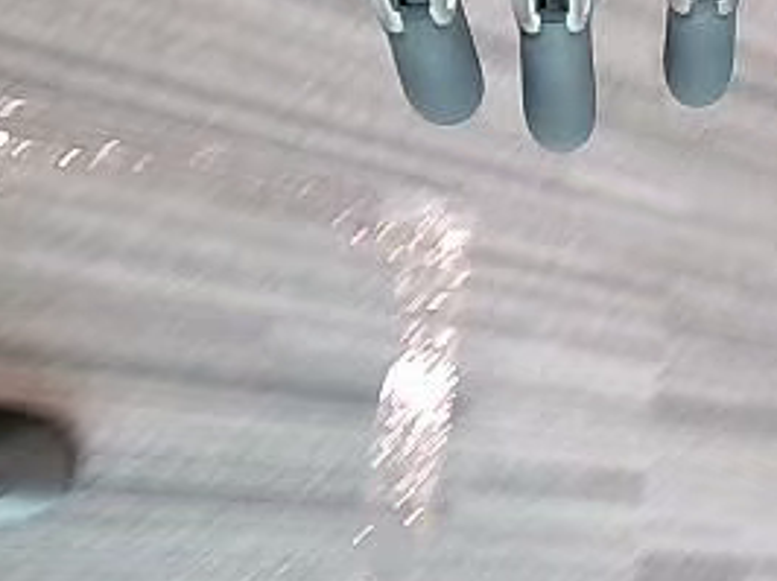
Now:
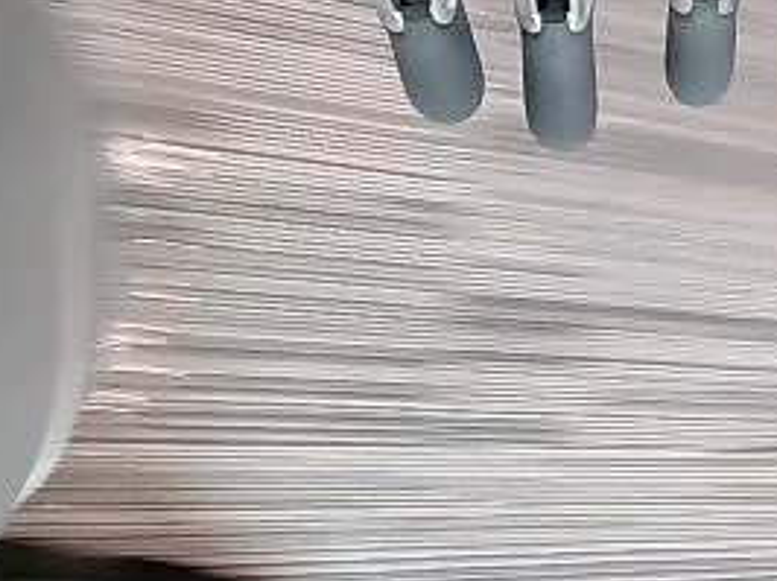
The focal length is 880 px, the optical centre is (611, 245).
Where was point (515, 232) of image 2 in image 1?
[652, 521]
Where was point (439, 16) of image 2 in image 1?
on the gripper
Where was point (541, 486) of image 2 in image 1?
out of view
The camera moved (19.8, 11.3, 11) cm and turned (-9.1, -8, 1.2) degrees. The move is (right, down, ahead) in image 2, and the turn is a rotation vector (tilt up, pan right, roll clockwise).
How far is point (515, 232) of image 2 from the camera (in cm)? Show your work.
Same point in image 1: (652, 521)
Lens distortion: small
Without the rotation = (652, 521) rotated by (9.1, 8, -1.2) degrees = (778, 374)
Parallax in x = 778 - 515 = 263 px
Pixels from centre = 778 - 611 = 167 px
Depth = (focal length * move right - pixels from centre * move ahead) / parallax = (880 * 19.8 - 167 * 11) / 263 = (17424 - 1837) / 263 = 15587 / 263 = 59.3 cm
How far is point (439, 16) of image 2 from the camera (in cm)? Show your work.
Same point in image 1: it moves with the camera, so can't triangulate
Estimated depth ~ 15.7 cm
